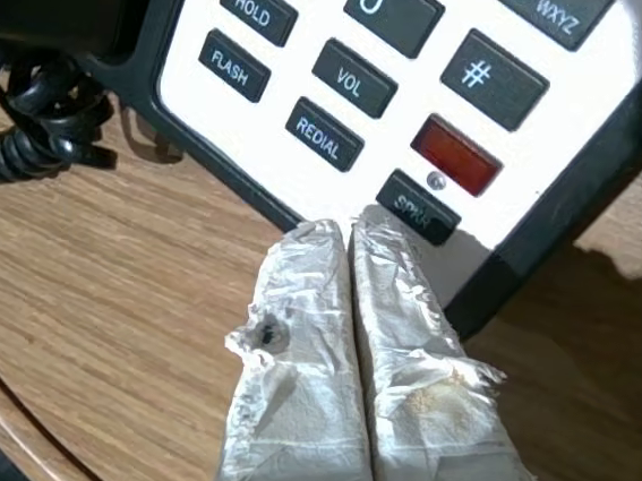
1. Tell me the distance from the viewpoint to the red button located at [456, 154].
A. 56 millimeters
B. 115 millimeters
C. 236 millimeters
B.
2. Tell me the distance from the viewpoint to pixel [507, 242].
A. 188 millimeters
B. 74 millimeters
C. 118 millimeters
C.
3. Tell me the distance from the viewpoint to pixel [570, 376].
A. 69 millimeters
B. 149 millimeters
B.
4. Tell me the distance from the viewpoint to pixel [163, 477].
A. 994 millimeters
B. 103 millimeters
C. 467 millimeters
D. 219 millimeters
D.
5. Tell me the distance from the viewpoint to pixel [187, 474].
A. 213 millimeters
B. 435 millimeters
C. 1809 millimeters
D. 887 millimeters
A.
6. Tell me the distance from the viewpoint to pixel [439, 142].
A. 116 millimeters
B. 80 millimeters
A.
